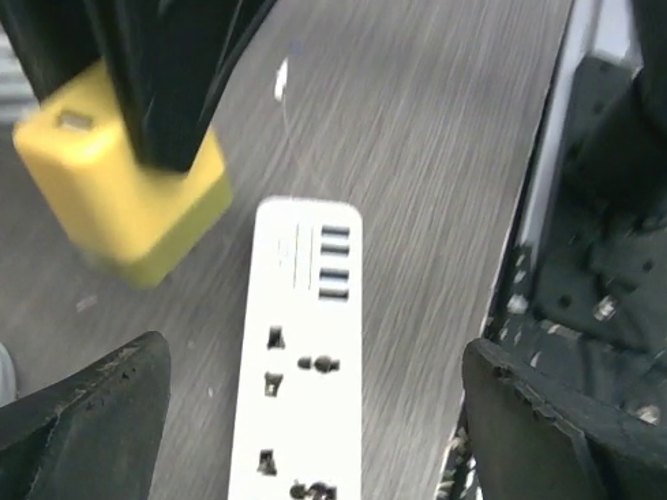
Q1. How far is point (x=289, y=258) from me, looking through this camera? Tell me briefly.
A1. About 257 mm.

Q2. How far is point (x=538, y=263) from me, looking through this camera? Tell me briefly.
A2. About 309 mm.

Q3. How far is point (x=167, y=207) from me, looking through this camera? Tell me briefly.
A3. About 145 mm.

